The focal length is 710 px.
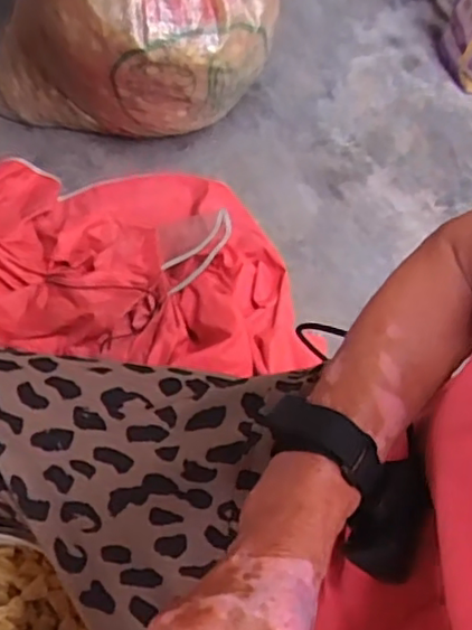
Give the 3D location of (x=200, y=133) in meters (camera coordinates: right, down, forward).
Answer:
(-0.057, -0.297, 1.189)

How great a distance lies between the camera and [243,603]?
0.989 feet

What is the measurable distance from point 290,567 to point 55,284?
744mm

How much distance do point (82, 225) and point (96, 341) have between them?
19.2 cm

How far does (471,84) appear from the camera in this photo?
122.1 centimetres

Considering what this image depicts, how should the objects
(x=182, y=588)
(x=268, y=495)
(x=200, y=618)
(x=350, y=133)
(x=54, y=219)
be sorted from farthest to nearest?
(x=350, y=133) → (x=54, y=219) → (x=182, y=588) → (x=268, y=495) → (x=200, y=618)

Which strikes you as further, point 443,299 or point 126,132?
point 126,132

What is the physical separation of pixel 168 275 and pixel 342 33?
597mm

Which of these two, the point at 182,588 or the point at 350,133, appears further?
the point at 350,133

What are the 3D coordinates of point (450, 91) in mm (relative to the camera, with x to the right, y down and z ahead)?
(371, -386, 1233)

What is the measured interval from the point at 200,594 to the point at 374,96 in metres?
1.080

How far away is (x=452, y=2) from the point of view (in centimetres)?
123.2

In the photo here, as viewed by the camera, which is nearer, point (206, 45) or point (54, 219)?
point (206, 45)

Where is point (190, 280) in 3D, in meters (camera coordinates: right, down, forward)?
(-0.066, -0.050, 1.053)

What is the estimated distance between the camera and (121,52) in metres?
0.932

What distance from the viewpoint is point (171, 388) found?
1.631ft

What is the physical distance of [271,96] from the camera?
1.238 metres

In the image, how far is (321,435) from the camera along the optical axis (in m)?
0.363

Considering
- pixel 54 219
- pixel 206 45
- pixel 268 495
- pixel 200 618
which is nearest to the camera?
pixel 200 618

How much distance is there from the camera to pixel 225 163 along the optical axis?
1164mm

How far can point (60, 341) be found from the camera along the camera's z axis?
988mm

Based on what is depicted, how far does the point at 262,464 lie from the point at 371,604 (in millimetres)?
117

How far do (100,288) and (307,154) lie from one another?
0.435 meters
